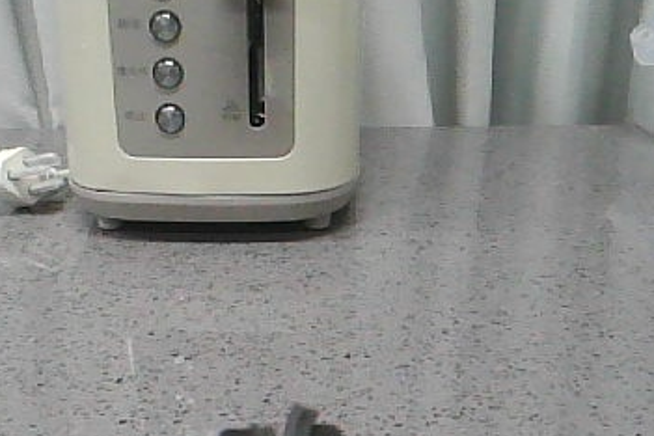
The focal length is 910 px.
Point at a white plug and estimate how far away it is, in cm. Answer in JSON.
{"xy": [21, 176], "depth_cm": 48.8}
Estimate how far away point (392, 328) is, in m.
0.36
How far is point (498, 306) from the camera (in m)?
0.38
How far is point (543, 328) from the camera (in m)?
0.36
